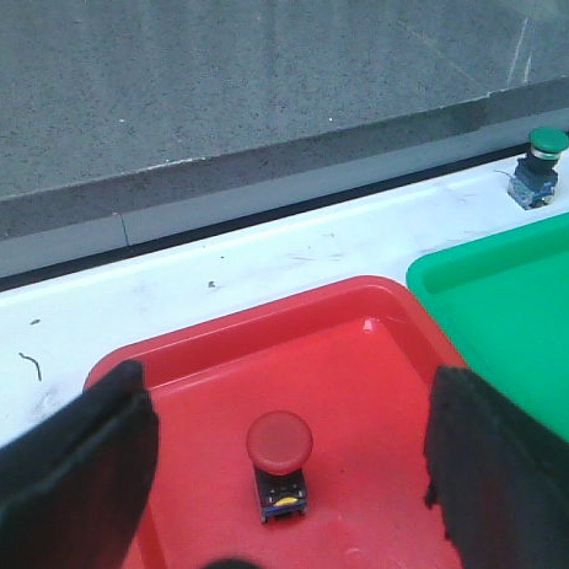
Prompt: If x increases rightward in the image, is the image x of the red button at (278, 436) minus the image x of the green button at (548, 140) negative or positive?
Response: Negative

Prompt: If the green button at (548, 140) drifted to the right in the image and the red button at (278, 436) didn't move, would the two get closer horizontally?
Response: No

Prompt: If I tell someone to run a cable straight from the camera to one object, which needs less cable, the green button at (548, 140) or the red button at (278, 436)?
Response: The red button

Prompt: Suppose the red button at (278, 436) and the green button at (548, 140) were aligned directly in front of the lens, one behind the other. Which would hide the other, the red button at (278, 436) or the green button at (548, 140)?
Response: The red button

